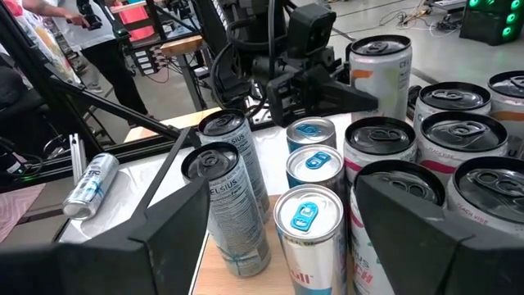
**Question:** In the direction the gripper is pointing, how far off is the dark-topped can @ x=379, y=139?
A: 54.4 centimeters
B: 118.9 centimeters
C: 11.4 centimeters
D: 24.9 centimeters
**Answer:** C

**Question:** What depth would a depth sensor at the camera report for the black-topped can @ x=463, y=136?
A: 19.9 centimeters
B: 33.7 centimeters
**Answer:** A

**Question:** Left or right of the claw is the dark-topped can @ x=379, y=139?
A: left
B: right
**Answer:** B

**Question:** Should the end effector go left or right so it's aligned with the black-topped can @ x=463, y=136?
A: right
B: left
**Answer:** A

